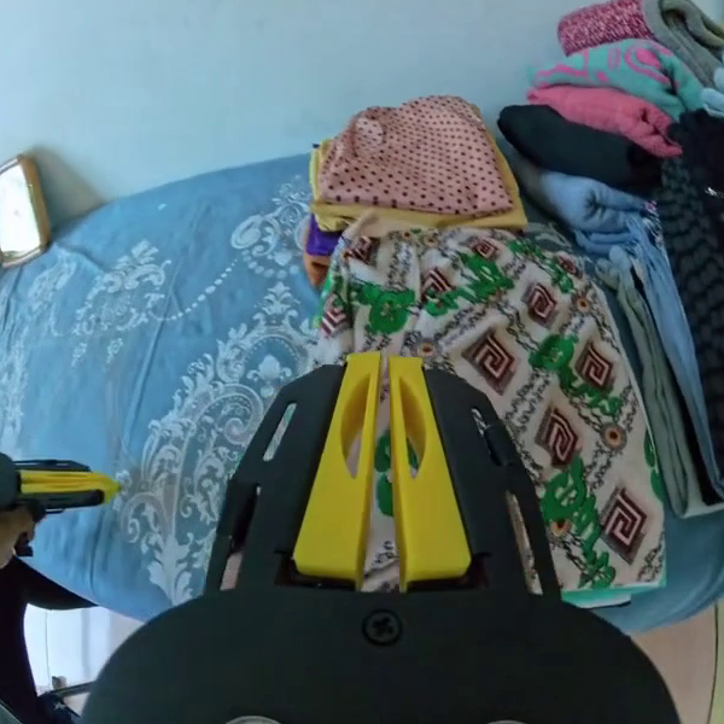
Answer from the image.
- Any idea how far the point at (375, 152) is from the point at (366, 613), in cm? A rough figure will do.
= 83
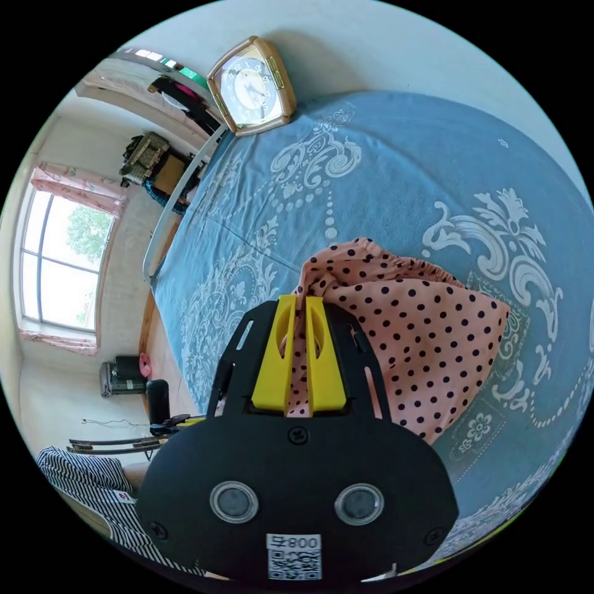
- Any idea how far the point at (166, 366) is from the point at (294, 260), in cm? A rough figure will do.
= 360
